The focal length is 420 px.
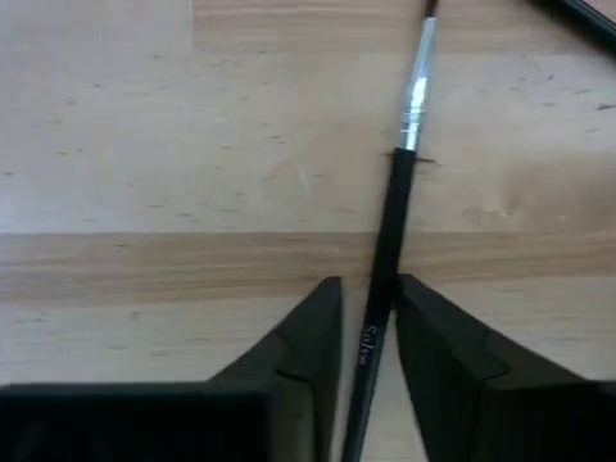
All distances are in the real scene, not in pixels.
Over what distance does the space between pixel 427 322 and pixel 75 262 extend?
96mm

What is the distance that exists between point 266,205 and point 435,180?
0.147 feet

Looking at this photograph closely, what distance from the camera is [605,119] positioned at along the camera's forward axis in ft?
0.33

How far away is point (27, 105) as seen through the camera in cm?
11.2

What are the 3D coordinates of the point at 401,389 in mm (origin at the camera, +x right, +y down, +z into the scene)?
(27, 46, 120)

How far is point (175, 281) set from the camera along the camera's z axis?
118 millimetres

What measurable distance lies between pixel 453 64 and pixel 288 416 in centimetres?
9.3

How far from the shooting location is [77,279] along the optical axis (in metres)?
0.12

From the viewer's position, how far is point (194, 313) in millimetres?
120

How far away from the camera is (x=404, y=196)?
10.4 cm

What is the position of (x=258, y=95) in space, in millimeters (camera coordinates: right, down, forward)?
(-12, -34, 107)

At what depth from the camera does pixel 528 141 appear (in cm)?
10.3

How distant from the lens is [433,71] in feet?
0.33

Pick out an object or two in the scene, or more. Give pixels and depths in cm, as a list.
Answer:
- thin brush (393, 220): 10.5 cm

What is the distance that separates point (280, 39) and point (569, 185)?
0.08m

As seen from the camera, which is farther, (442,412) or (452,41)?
(452,41)

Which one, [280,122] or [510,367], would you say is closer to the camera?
[510,367]
